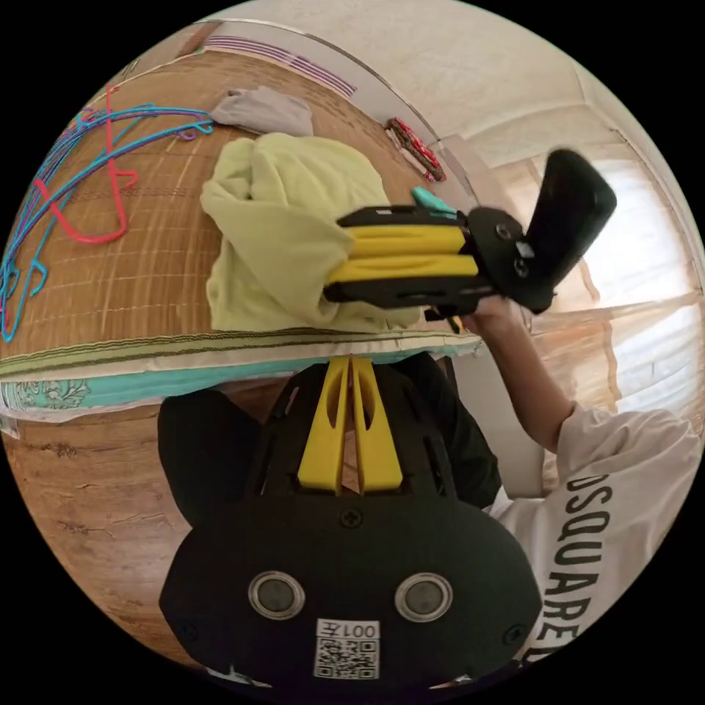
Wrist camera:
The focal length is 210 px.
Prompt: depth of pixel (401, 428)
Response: It's about 7.9 cm away.

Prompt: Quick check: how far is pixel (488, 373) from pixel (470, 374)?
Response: They're about 17.5 cm apart.

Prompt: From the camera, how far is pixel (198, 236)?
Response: It's roughly 15.4 cm from the lens.

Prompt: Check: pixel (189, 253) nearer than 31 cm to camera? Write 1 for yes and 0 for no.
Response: 1

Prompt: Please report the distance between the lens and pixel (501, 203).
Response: About 113.4 cm from the camera.

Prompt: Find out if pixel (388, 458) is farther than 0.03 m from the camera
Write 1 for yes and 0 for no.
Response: 1

